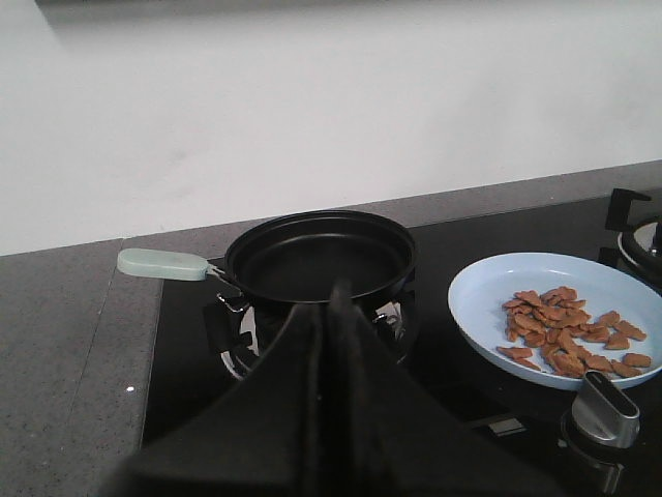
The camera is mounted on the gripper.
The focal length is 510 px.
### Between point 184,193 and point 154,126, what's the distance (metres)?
About 0.094 m, straight-line.

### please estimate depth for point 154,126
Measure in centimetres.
Approximately 62.7 cm.

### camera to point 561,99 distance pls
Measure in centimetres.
74.1 cm or so.

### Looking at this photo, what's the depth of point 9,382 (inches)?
Estimated at 17.4 in.

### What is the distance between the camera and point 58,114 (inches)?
Its depth is about 23.5 in.

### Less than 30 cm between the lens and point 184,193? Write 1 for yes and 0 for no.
0

